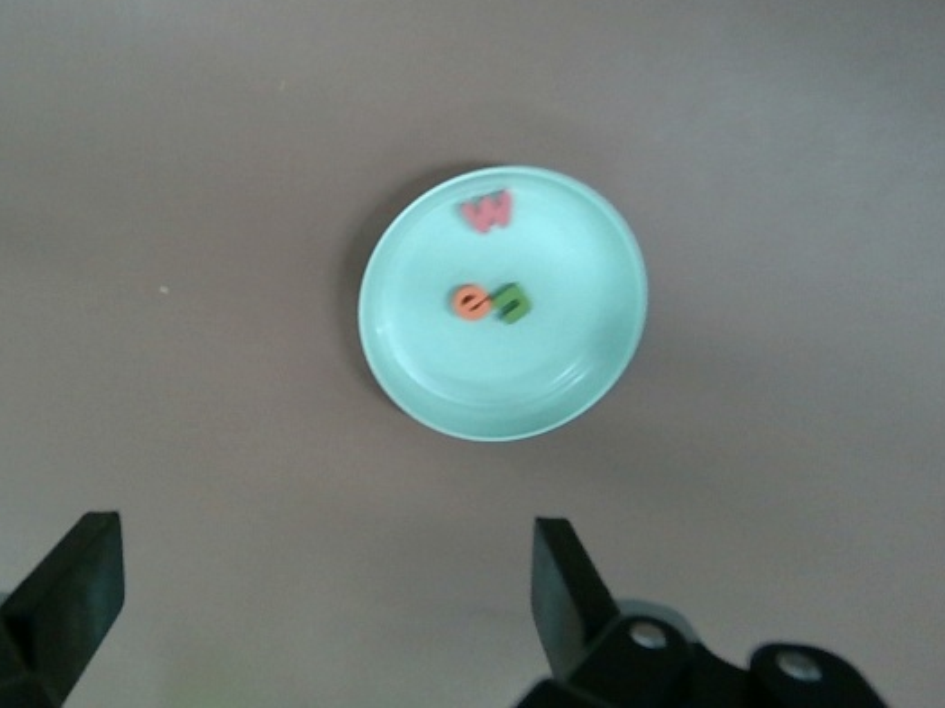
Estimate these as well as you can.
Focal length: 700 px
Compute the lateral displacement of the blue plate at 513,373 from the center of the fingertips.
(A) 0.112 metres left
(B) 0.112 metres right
(B) 0.112 metres right

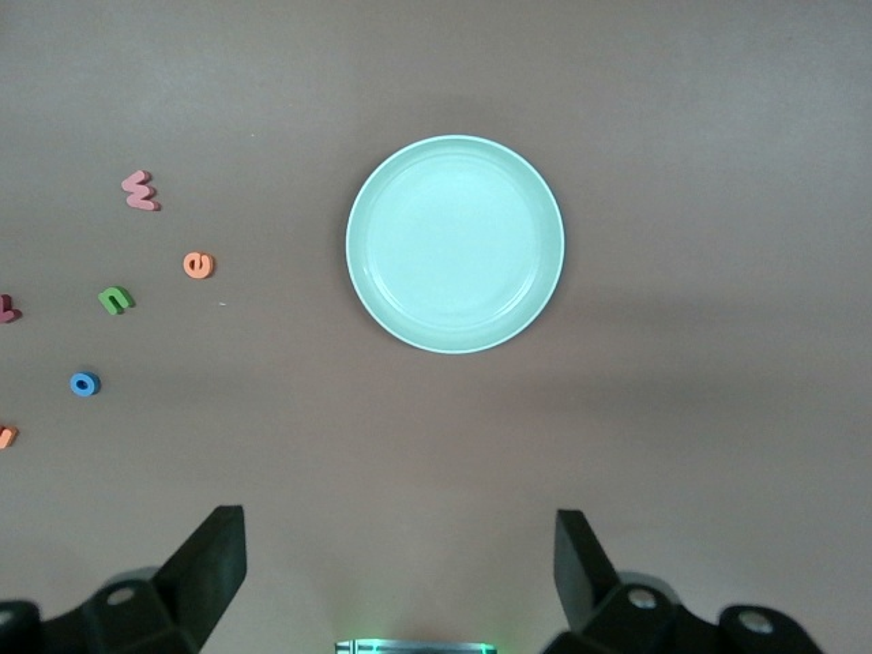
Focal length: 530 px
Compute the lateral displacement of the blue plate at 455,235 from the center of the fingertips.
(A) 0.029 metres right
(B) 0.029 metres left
(A) 0.029 metres right

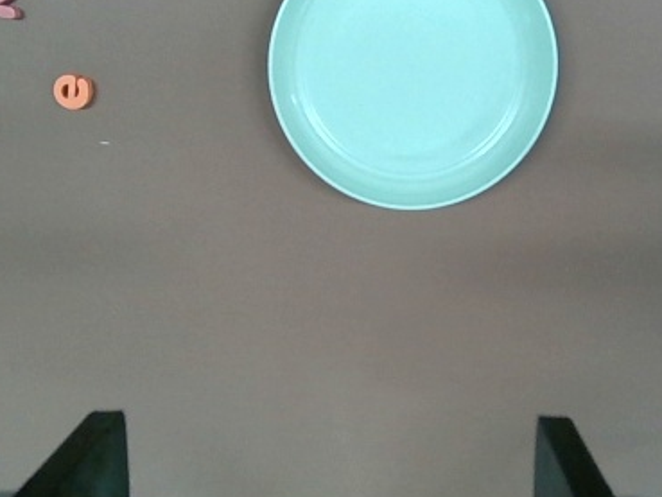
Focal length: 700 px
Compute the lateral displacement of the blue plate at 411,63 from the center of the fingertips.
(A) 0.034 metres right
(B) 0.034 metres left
(A) 0.034 metres right

